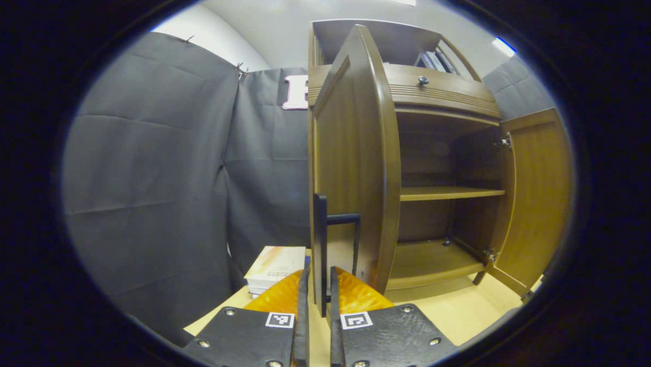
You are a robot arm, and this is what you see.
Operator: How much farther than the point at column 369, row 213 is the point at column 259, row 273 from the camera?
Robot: 20.4 centimeters
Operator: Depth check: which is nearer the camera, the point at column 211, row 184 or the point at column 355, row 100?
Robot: the point at column 355, row 100
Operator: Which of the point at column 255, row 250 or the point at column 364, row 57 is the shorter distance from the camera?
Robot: the point at column 364, row 57
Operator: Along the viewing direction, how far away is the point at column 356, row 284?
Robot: 9.4 centimeters
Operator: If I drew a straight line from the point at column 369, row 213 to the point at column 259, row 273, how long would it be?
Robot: 34.0 centimeters
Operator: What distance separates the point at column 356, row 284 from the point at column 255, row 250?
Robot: 96.2 centimeters
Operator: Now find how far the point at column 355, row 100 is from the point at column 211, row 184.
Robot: 85.1 centimeters
